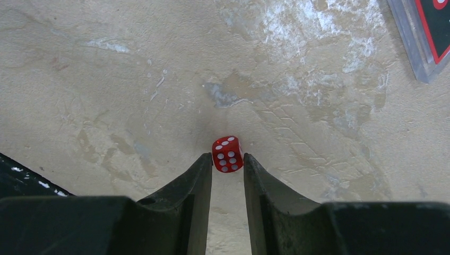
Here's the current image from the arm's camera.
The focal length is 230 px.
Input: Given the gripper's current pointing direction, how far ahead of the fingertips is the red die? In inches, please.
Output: 0.3
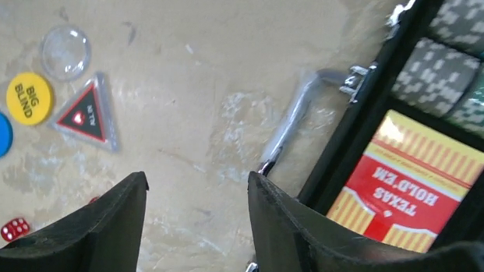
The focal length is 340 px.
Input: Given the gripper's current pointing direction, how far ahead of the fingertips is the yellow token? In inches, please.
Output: 6.4
